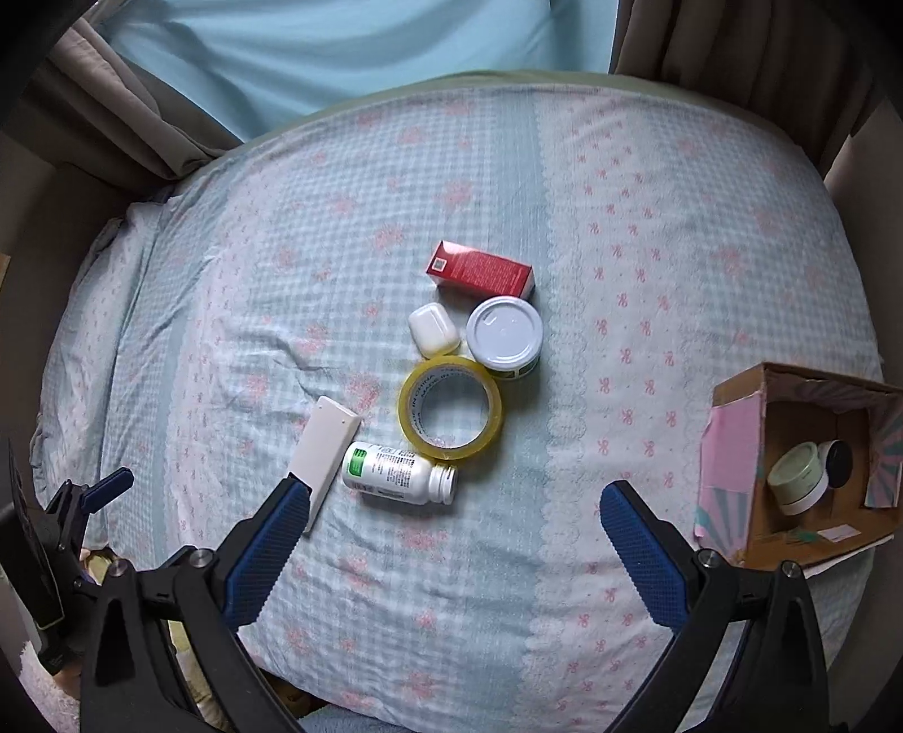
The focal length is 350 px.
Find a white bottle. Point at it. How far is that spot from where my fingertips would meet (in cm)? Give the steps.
Where the fingertips would meet: at (455, 481), depth: about 12.9 cm
White bottle: at (409, 477), depth: about 30.2 cm
Ahead = object depth - fingertip depth = 30.2 - 12.9 = 17.3 cm
Right of the fingertips: about -4.0 cm
Down from the fingertips: about 4.6 cm
Distance = sqrt(ahead^2 + right^2 + down^2) = sqrt(17.3^2 + (-4.0)^2 + 4.6^2) = 18.3 cm
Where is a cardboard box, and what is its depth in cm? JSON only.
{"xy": [472, 270], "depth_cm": 33.2}
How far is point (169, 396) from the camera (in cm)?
45.9
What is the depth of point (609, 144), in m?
0.361
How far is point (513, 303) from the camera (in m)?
0.303
